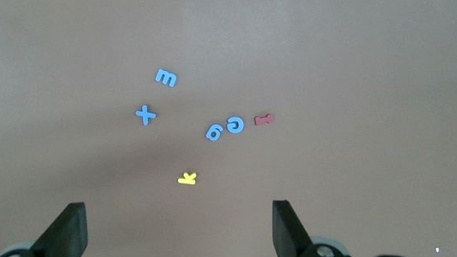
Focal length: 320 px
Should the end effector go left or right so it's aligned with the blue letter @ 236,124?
right
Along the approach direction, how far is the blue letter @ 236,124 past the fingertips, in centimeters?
43.5
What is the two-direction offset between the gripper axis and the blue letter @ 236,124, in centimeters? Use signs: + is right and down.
8.2, 5.5
